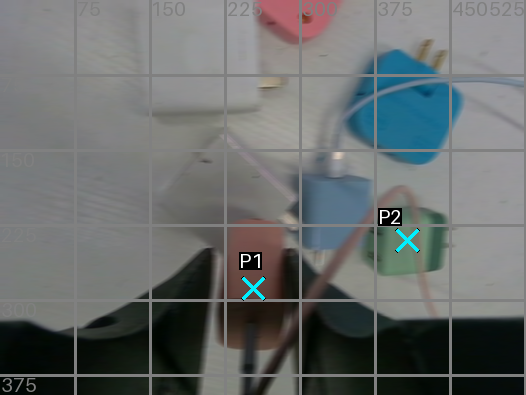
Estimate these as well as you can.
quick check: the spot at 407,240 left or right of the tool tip Right, I think.
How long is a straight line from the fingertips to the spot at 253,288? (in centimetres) About 3.0 centimetres.
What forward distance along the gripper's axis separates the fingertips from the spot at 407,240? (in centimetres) It's 3.5 centimetres.
